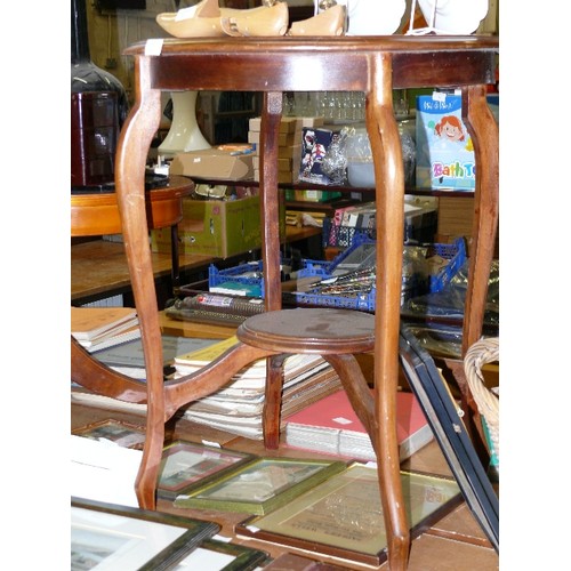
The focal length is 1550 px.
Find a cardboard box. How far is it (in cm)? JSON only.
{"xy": [214, 227], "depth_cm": 452.1}
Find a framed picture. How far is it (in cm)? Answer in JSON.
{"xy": [352, 515], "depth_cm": 240.4}
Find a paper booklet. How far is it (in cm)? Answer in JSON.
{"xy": [351, 432], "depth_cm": 267.4}
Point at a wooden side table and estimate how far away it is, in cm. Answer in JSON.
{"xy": [155, 207], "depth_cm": 279.6}
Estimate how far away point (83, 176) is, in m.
2.756
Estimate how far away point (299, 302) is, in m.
3.596
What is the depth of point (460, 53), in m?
2.258
